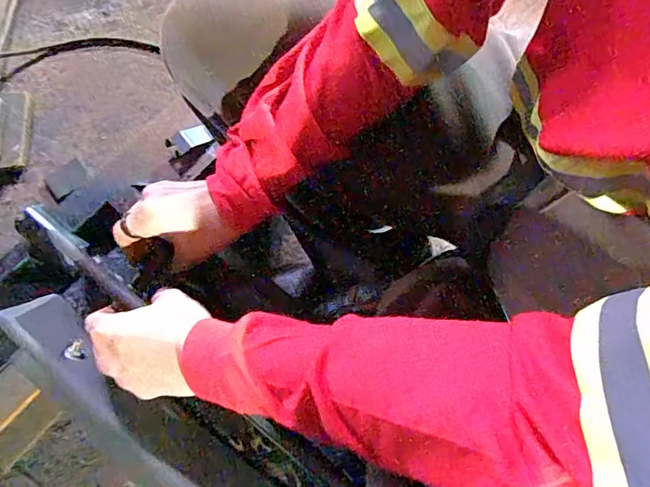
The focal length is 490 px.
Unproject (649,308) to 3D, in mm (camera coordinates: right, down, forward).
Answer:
(143, 28, 212)

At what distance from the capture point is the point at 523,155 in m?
0.389

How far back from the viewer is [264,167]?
0.404m

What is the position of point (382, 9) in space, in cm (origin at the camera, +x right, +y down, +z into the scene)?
(3.8, -15.4, 32.5)

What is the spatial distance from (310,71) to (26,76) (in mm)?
760

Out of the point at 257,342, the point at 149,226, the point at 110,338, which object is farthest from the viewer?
the point at 149,226

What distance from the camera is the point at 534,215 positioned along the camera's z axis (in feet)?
1.256

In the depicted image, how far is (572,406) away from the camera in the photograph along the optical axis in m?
0.230

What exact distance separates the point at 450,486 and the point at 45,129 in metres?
0.883

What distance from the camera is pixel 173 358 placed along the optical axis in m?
0.358

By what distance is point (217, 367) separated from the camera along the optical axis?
1.077 feet

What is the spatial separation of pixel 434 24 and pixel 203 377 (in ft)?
0.924

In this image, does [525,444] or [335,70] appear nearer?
[525,444]

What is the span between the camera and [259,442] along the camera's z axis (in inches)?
17.24

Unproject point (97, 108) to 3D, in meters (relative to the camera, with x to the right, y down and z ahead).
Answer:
(-0.408, -0.242, 0.892)

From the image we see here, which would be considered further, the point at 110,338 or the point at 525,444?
the point at 110,338

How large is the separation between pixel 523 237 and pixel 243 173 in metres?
0.233

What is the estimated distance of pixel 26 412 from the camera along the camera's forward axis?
70.8 centimetres

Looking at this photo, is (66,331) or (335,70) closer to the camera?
(335,70)

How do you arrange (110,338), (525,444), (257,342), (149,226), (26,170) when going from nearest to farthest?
1. (525,444)
2. (257,342)
3. (110,338)
4. (149,226)
5. (26,170)

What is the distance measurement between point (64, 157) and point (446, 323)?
0.781 metres

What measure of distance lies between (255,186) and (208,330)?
0.415ft

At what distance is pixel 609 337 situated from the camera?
22.0 cm
